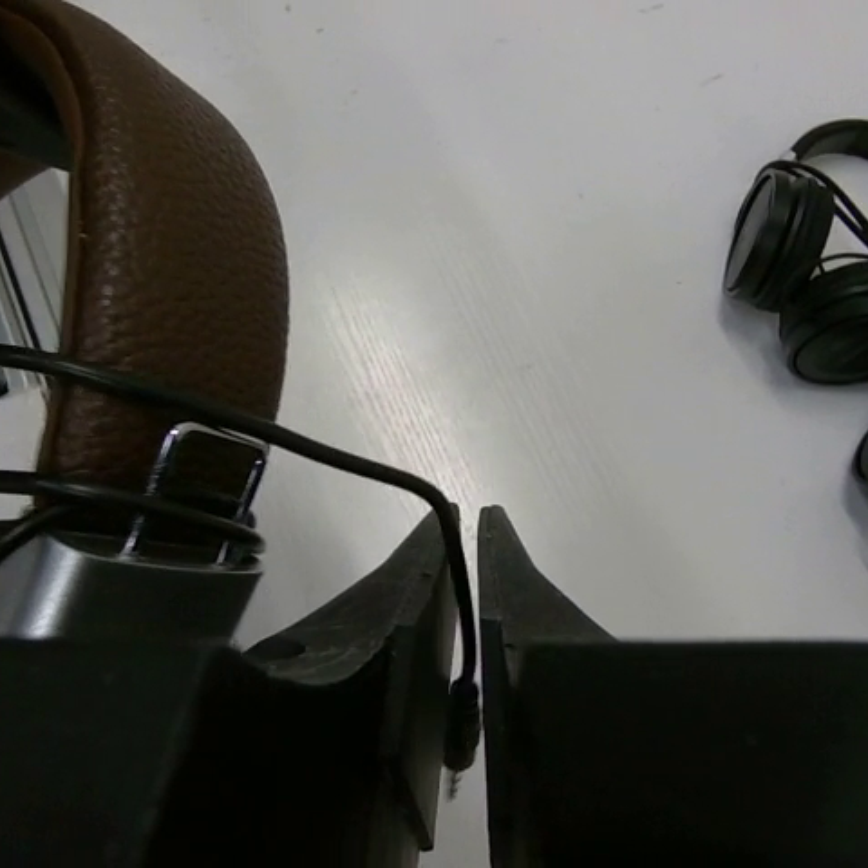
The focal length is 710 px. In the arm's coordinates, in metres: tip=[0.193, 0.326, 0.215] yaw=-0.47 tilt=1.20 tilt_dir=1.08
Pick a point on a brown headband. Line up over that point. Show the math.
Brown headband: at (176, 275)
Spot straight below the gripper: (464, 604)
Gap right in the picture ≈ -0.039 m
Gap up in the picture ≈ 0.018 m
Picture right, in the arm's axes = (cos(yaw), sin(yaw)) = (cos(-0.47), sin(-0.47)) = (0.892, -0.453)
Picture up, in the arm's axes = (-sin(yaw), cos(yaw)) = (0.453, 0.892)
Move = gap right * picture right + gap up * picture up = -0.039 * (0.892, -0.453) + 0.018 * (0.453, 0.892) = (-0.027, 0.034) m
Target = tip + move = (0.193, 0.326) + (-0.027, 0.034) = (0.166, 0.360) m
Length of the move = sqrt((-0.027)^2 + 0.034^2) = 0.043 m
Lined up before the move (within 0.02 m)? 0.043 >= 0.02, so no
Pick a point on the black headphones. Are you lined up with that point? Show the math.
Black headphones: at (863, 320)
Spot straight below the gripper: (464, 604)
Gap right in the picture ≈ 0.181 m
Gap up in the picture ≈ 0.122 m
Picture right, in the arm's axes = (cos(yaw), sin(yaw)) = (cos(-0.47), sin(-0.47)) = (0.892, -0.453)
Picture up, in the arm's axes = (-sin(yaw), cos(yaw)) = (0.453, 0.892)
Move = gap right * picture right + gap up * picture up = 0.181 * (0.892, -0.453) + 0.122 * (0.453, 0.892) = (0.217, 0.027) m
Target = tip + move = (0.193, 0.326) + (0.217, 0.027) = (0.410, 0.353) m
Length of the move = sqrt(0.217^2 + 0.027^2) = 0.219 m
Lined up (within 0.02 m)? 0.219 >= 0.02, so no
